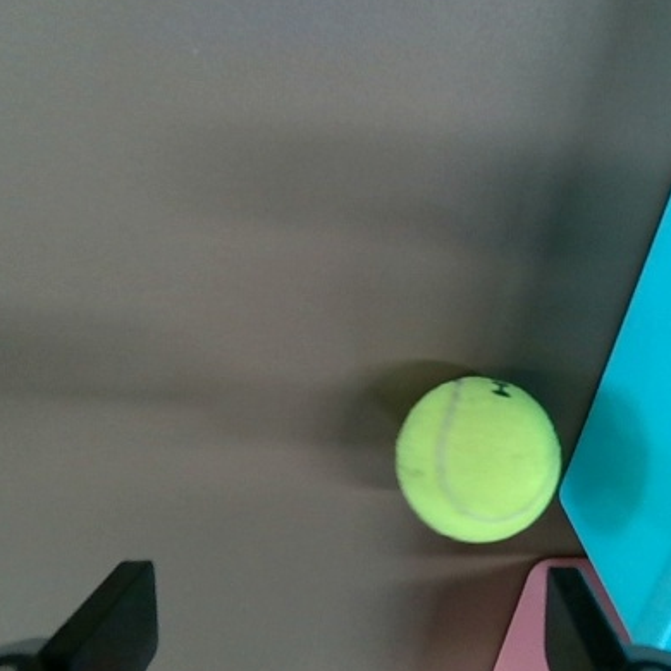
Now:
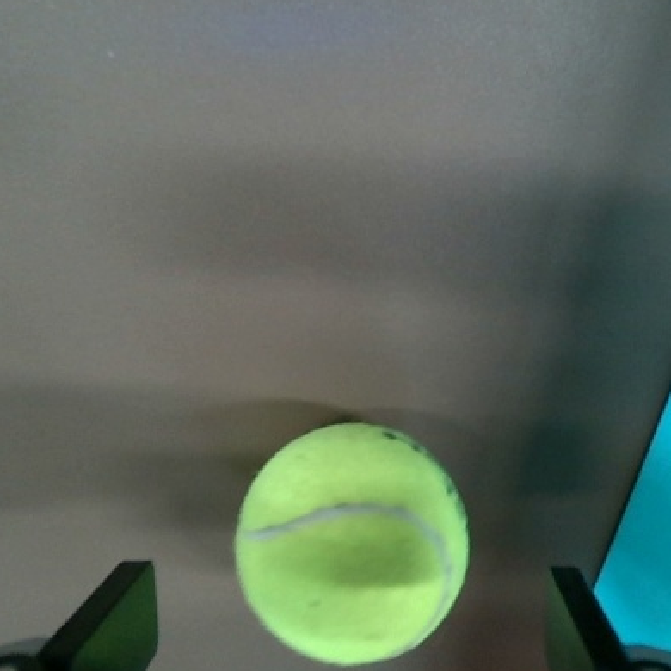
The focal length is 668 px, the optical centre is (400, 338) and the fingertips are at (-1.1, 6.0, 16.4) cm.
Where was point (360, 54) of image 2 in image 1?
[376, 47]
